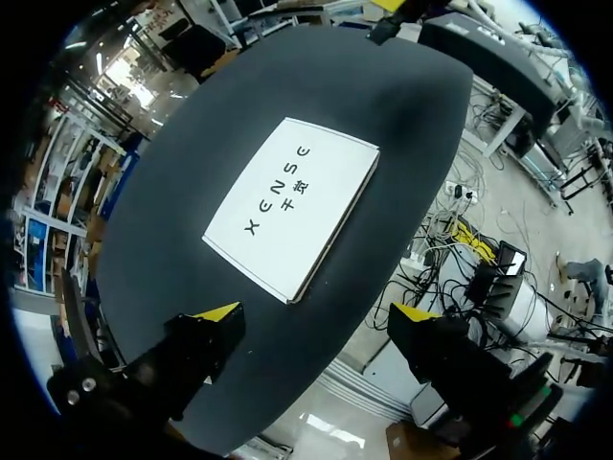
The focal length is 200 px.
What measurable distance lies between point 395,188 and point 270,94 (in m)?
0.317

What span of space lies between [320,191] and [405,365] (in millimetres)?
921

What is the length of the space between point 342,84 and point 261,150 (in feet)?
0.743

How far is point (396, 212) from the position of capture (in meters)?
0.234

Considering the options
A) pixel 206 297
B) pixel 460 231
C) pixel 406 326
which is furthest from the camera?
pixel 460 231

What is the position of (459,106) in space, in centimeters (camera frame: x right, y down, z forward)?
(27.5, -24.8, 25.0)

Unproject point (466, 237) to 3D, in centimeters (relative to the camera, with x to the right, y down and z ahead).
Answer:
(78.3, 0.2, 83.2)

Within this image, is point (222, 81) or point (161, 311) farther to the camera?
point (222, 81)

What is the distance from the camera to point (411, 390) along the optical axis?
0.675 meters

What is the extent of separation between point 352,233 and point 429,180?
130 mm

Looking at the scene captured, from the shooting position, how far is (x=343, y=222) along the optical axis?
23.2 centimetres

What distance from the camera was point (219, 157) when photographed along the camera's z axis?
1.033ft

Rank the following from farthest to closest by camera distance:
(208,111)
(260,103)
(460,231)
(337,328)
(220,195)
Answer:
(460,231), (208,111), (260,103), (220,195), (337,328)

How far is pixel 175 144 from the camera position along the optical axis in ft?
1.200

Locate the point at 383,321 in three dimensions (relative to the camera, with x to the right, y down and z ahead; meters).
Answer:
(0.317, 0.394, 0.843)

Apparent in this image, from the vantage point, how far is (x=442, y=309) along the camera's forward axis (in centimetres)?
74.6

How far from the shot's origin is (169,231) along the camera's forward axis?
30.3 centimetres

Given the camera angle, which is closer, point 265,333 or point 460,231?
point 265,333

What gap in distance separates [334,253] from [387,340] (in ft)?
2.656

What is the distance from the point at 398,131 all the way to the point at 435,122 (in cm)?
7.8

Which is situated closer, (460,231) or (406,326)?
(406,326)

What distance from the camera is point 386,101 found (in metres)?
0.278

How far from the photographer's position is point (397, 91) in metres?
0.280
